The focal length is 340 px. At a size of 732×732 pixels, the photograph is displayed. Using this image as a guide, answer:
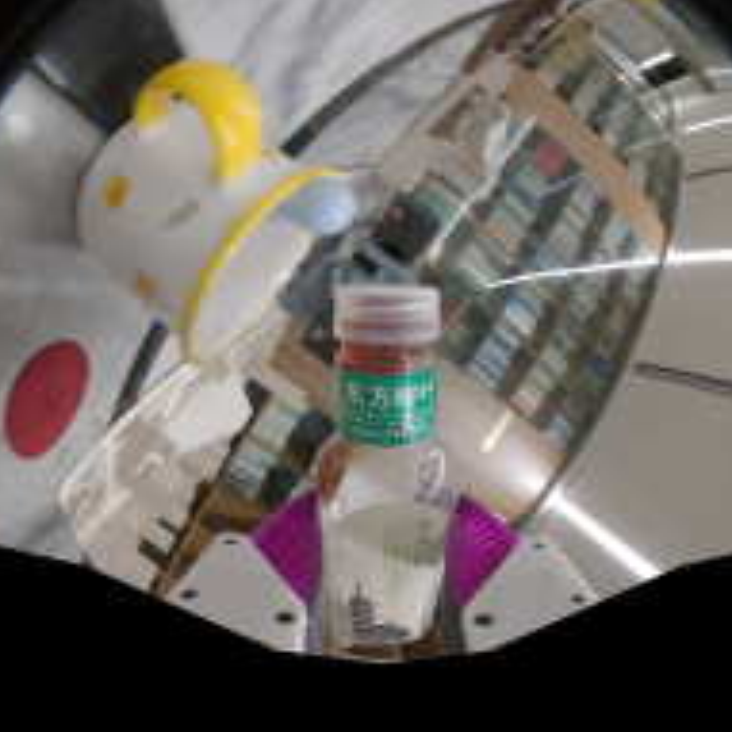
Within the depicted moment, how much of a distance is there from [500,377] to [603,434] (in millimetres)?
1353

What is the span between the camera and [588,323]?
240.3cm

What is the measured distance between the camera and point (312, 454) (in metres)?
2.41

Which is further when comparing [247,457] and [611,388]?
[611,388]

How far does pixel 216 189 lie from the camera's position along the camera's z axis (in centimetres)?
8.0

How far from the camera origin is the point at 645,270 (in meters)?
2.44

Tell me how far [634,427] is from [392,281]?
9.672ft

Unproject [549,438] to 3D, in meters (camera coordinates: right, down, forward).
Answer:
(1.560, 0.631, 2.508)

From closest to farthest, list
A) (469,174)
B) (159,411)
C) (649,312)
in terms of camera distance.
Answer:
(159,411)
(469,174)
(649,312)

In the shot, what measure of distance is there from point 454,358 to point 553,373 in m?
0.92

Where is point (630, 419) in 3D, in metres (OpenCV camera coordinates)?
(2.378, 0.505, 2.294)

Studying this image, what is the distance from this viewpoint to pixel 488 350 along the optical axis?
2.31 meters

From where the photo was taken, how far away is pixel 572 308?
2.36m

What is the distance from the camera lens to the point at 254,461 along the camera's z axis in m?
2.26

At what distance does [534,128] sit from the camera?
209.5 cm

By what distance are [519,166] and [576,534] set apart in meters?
3.14

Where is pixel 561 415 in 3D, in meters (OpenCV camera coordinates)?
(1.657, 0.434, 2.491)

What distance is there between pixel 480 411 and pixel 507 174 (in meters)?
1.87

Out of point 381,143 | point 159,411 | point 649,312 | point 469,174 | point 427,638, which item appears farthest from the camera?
point 649,312

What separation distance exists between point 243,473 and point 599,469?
9.861ft

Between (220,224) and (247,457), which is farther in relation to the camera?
(247,457)

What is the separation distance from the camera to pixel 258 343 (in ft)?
2.77

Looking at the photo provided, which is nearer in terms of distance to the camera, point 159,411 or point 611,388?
point 159,411
